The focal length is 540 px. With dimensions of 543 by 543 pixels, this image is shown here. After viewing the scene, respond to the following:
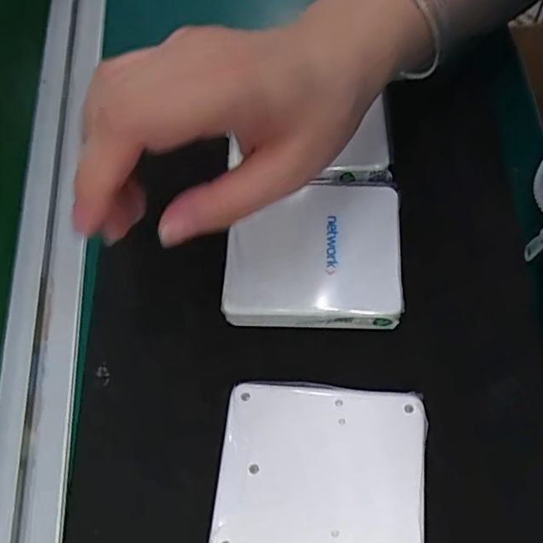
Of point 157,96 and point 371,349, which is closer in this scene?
point 157,96

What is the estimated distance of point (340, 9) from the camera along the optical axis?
0.250 meters

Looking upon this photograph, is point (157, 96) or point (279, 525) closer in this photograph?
point (157, 96)

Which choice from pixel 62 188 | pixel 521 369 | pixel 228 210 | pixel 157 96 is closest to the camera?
pixel 157 96

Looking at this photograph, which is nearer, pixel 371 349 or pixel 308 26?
pixel 308 26

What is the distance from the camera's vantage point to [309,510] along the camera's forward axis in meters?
0.235

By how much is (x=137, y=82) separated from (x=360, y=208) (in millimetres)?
142

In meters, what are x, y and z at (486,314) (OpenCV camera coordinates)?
(0.127, 0.025, 0.306)

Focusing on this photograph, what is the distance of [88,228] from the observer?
0.208 m

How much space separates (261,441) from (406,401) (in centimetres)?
7.3

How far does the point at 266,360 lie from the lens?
301 mm

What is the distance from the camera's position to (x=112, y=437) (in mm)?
286

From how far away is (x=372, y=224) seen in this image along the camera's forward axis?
0.994ft

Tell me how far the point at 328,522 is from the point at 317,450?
32 millimetres

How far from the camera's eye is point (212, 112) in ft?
0.681

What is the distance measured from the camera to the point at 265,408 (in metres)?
0.258

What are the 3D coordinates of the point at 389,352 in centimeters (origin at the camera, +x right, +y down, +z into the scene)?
(6.8, 4.7, 30.5)

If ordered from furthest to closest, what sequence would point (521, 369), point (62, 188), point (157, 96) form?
point (62, 188) → point (521, 369) → point (157, 96)

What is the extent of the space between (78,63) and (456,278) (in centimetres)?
28.5

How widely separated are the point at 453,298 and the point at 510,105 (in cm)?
16.3

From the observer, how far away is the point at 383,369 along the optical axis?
0.299 metres

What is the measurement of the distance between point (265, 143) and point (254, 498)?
0.511 ft

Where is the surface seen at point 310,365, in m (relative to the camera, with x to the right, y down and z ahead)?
(0.023, 0.053, 0.303)
